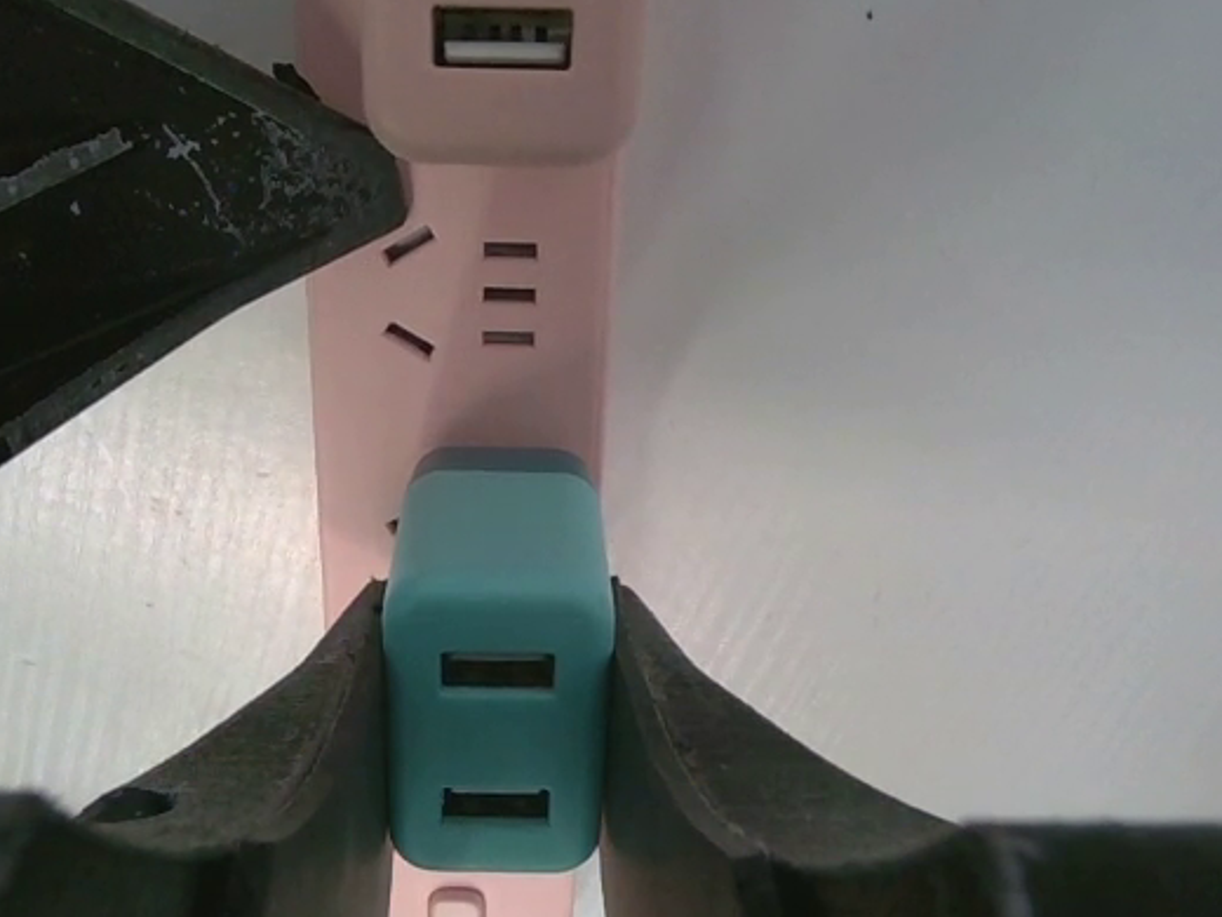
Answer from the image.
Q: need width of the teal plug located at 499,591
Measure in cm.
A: 2.6
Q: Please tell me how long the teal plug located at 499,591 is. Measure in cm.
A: 5.6
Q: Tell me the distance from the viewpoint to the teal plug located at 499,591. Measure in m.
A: 0.115
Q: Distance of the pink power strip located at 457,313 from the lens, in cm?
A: 14.4
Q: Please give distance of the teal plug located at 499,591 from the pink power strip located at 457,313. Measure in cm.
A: 4.7
